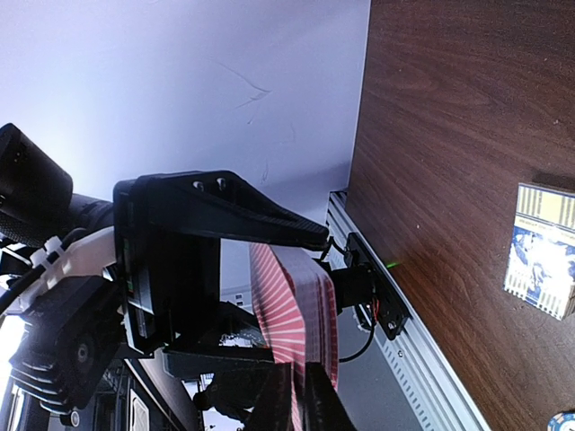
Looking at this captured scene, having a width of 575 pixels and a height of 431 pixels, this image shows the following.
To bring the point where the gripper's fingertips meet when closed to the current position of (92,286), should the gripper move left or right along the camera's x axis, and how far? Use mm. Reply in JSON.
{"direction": "left", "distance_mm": 79}

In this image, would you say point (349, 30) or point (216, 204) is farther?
point (349, 30)

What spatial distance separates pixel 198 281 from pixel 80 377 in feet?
0.34

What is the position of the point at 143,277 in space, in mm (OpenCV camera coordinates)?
(-72, 31, 133)

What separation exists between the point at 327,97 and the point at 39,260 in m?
0.50

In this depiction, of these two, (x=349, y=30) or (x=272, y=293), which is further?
(x=349, y=30)

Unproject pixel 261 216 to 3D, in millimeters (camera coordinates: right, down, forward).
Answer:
(-13, 2, 133)

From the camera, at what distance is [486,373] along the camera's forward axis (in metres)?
0.24

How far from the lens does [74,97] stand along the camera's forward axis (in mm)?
407

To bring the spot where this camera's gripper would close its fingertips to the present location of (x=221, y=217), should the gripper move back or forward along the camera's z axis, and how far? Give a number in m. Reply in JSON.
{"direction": "forward", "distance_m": 0.033}

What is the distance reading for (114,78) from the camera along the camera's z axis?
1.346 feet

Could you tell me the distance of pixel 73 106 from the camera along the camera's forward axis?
0.42 metres

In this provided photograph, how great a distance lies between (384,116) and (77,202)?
0.39 m

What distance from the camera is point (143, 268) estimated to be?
5.20 inches

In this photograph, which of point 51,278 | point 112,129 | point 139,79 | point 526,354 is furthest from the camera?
point 112,129

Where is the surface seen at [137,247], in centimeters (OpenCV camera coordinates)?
(-7.3, 1.6, 13.1)

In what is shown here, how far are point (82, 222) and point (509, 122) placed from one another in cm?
33.3

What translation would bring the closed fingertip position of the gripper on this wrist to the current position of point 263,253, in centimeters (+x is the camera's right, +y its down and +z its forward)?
(-1.5, -3.6, 4.6)

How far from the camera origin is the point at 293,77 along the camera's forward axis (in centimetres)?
47.7

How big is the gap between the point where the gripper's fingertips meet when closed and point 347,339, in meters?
0.57

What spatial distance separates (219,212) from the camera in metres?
0.12

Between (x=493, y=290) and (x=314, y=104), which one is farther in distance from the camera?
(x=314, y=104)

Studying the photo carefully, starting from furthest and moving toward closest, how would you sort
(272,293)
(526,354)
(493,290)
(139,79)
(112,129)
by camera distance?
(112,129) → (139,79) → (493,290) → (526,354) → (272,293)

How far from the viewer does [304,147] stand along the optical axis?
0.56m

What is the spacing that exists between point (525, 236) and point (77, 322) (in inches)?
10.78

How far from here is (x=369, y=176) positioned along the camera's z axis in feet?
1.53

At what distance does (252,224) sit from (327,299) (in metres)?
0.05
